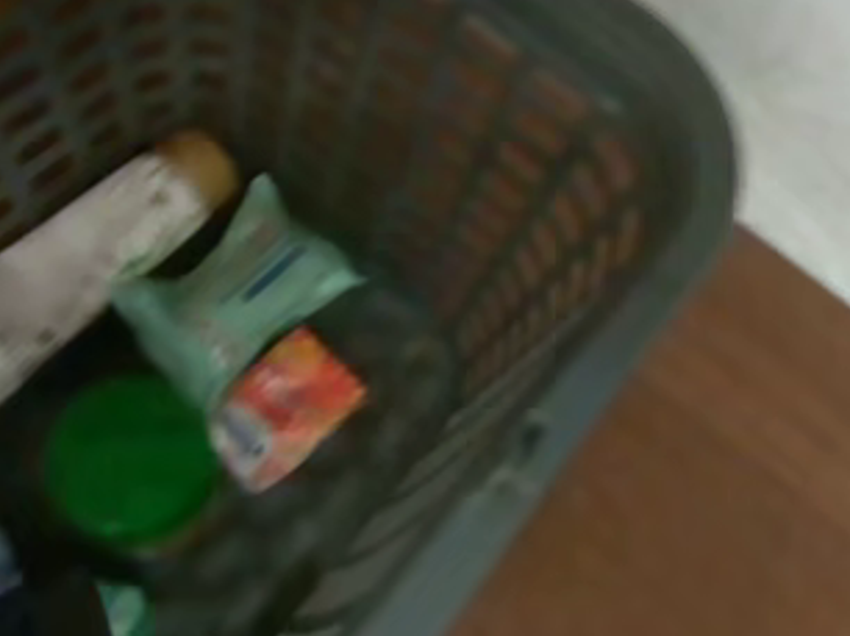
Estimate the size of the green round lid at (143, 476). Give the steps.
True size ≈ 7.0 cm
Edge pixels: (70, 404), (188, 521)
Size in the image = sqrt((188 - 70)^2 + (521 - 404)^2) = 166 px
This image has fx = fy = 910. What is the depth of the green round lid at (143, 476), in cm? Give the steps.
Distance from the camera = focal length * true size / size in the image = 910 * 7.0 / 166 = 38.4 cm
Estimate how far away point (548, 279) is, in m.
0.407
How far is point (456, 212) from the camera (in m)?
0.444
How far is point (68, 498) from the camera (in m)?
0.360
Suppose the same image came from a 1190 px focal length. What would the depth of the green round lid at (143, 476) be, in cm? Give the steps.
Distance from the camera = focal length * true size / size in the image = 1190 * 7.0 / 166 = 50.2 cm
